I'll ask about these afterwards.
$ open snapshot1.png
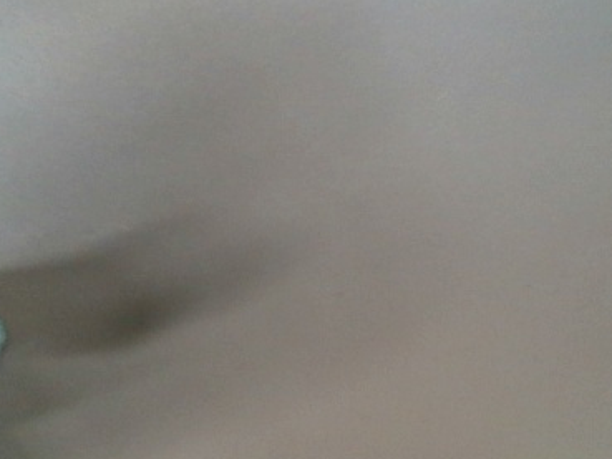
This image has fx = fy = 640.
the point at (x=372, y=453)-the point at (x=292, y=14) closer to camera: The point at (x=292, y=14)
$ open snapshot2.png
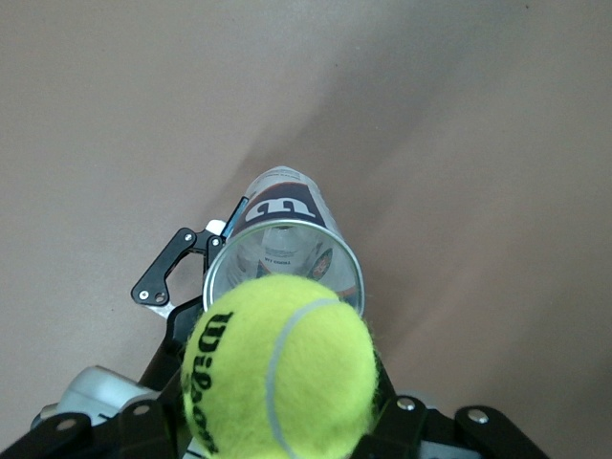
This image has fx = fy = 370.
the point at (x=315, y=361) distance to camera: 113 millimetres
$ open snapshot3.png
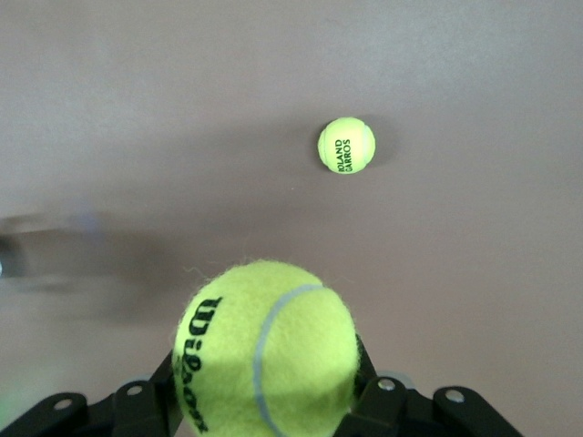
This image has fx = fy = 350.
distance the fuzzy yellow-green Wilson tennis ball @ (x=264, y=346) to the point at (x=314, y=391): 21 millimetres
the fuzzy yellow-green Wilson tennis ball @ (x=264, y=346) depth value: 111 millimetres
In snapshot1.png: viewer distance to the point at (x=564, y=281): 463 millimetres
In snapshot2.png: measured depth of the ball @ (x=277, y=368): 110 millimetres
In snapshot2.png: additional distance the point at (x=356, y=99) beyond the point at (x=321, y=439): 236 millimetres
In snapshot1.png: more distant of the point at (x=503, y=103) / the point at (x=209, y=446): The point at (x=209, y=446)
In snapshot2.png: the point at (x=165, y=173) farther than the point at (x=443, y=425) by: 243 millimetres
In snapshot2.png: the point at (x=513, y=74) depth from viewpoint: 351 millimetres
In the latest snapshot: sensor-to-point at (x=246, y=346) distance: 111 millimetres
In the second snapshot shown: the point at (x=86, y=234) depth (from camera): 361 millimetres
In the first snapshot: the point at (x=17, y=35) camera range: 394 millimetres
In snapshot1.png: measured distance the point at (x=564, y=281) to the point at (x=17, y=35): 401 millimetres
